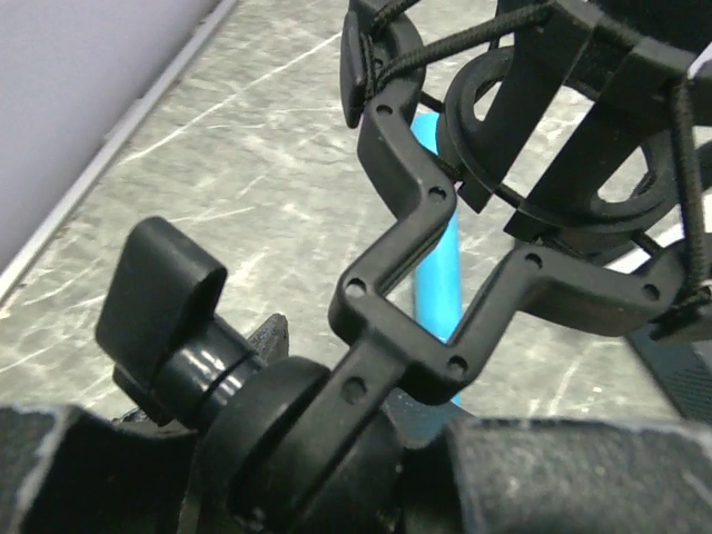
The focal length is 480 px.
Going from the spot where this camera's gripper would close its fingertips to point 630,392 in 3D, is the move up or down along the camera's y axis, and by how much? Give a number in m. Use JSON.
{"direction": "down", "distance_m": 0.077}

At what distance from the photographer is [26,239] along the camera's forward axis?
357 millimetres

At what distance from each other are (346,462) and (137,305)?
0.142ft

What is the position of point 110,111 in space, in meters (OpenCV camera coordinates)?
(-0.209, -0.132, 0.400)

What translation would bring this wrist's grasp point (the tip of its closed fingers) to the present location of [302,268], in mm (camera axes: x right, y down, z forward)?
(-29, -17, 208)

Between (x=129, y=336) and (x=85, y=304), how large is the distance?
0.902 ft

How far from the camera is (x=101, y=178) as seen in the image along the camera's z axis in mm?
360

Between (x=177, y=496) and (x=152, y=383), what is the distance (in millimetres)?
35

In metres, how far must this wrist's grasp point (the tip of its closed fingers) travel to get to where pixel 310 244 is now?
0.222

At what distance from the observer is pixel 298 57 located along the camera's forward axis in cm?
44.3

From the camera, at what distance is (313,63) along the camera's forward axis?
1.454 feet

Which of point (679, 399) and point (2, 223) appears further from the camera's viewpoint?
point (679, 399)

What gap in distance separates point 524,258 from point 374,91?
56mm

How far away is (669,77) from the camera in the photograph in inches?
3.83

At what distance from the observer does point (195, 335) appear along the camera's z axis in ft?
0.270

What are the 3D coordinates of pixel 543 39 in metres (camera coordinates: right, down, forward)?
(0.041, -0.049, 0.105)

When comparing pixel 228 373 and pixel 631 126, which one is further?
pixel 631 126

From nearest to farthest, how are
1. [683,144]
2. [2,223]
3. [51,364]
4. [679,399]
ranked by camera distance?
[683,144], [51,364], [2,223], [679,399]

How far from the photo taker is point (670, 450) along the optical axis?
33mm

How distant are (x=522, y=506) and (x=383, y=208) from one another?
368 mm

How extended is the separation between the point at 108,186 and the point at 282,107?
0.157m

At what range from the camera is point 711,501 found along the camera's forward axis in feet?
0.102

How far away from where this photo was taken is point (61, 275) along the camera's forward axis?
320 millimetres

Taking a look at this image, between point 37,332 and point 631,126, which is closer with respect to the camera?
point 631,126

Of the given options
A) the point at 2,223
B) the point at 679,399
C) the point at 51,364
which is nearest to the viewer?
the point at 51,364

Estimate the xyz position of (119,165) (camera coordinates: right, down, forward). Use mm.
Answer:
(-182, -78, 363)

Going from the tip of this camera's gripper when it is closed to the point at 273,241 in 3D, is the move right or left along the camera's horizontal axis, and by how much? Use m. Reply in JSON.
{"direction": "left", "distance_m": 0.052}
